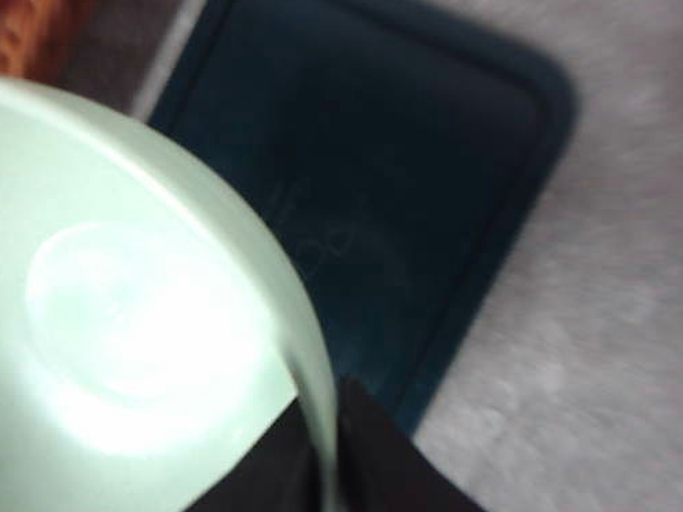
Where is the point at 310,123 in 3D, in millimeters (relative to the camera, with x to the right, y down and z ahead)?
(-13, -55, 254)

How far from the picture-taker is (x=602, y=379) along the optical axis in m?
0.238

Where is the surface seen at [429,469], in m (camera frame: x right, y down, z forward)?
(0.013, 0.030, 0.089)

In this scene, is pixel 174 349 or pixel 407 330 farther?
pixel 407 330

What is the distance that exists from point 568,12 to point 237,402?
0.196 m

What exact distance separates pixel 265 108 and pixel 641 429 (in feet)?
0.636

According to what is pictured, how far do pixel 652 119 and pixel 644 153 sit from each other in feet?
0.043

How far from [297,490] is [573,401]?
184 millimetres

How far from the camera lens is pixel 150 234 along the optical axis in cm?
13.8

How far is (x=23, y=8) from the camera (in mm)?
232

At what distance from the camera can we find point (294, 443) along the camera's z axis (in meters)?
0.096

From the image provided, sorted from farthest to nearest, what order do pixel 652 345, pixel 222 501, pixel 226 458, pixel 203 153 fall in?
pixel 203 153 > pixel 652 345 > pixel 226 458 > pixel 222 501

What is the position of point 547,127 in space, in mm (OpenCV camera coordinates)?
(78, -49, 236)

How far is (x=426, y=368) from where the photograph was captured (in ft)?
0.791

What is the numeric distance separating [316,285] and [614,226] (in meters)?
0.118

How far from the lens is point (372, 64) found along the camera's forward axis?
250mm

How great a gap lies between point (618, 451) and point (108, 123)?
8.67 inches

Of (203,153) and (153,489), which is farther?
(203,153)

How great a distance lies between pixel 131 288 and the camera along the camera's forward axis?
145 millimetres

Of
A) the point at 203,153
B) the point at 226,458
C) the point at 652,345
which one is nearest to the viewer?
the point at 226,458

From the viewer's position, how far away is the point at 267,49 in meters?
0.257

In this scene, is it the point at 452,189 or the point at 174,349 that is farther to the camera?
the point at 452,189

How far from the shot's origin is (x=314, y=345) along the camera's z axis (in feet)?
0.357
